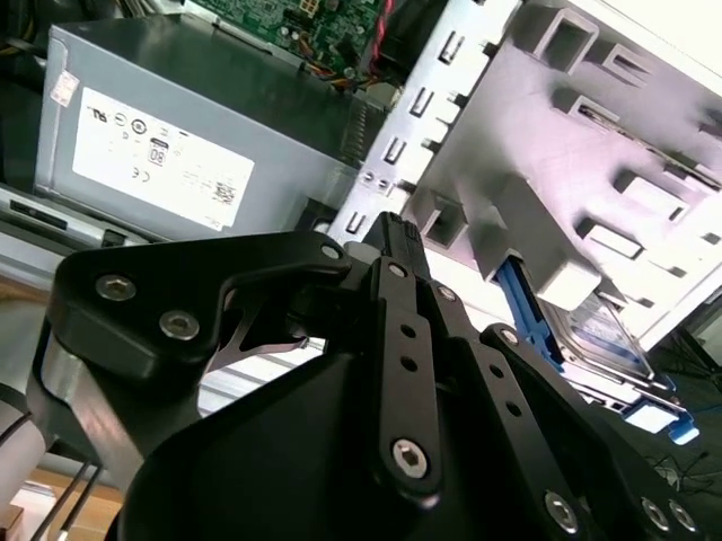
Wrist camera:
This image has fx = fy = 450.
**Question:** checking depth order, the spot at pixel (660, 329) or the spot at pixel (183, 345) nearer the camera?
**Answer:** spot at pixel (183, 345)

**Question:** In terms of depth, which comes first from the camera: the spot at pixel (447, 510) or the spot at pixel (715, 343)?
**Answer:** spot at pixel (447, 510)

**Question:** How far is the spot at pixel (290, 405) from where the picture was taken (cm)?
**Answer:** 7.3

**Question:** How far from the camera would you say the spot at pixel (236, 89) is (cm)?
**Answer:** 21.9

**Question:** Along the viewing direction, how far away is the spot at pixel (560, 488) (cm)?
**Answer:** 7.0

